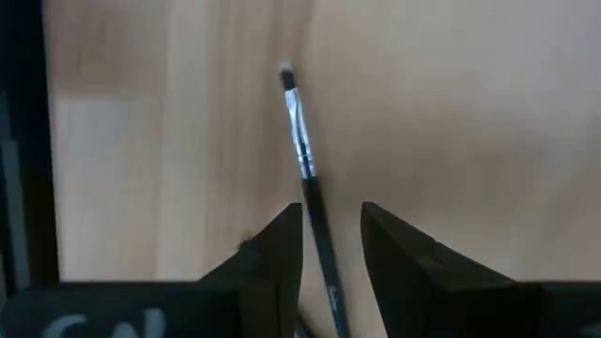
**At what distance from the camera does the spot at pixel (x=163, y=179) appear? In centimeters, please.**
It's 11.6 cm away.

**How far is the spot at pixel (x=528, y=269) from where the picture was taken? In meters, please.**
Approximately 0.112 m.

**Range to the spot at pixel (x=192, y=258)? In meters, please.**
It's 0.125 m away.

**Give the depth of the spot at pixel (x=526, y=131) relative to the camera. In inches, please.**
About 3.9 in.

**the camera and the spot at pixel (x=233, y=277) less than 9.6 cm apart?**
Yes

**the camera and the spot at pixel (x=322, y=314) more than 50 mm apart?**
Yes

